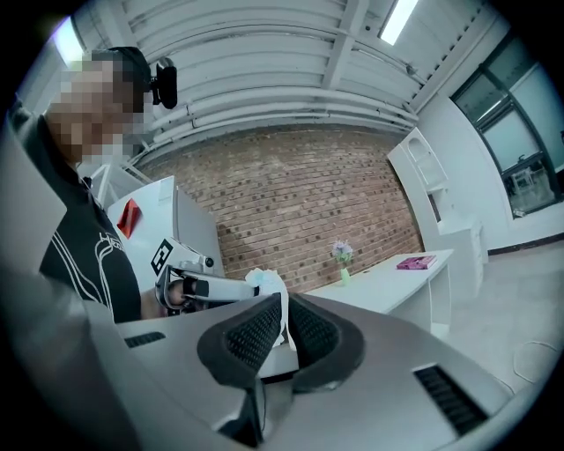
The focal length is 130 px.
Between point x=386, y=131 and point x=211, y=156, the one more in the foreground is point x=211, y=156.
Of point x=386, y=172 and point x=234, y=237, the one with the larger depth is point x=386, y=172.
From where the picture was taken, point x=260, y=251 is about 3.7 ft away.
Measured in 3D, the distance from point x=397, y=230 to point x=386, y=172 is 2.7 ft.
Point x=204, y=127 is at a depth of 3.8 ft.
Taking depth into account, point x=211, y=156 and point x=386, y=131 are 9.5 ft apart.
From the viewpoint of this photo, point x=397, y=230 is 4.2 ft away.
